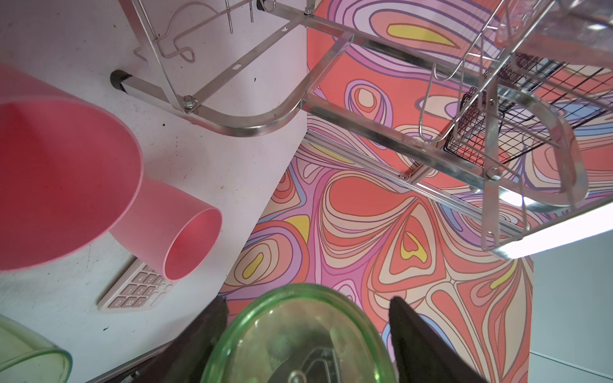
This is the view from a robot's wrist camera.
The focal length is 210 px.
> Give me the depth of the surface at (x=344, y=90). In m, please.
approximately 0.645 metres
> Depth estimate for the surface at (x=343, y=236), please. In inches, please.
approximately 30.4 inches
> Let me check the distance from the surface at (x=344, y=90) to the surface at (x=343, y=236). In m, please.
approximately 0.457 metres
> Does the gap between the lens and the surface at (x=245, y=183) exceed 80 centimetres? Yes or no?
no
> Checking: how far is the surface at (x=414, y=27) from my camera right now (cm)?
approximately 43.9 centimetres
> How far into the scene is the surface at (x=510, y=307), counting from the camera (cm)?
approximately 70.0 centimetres
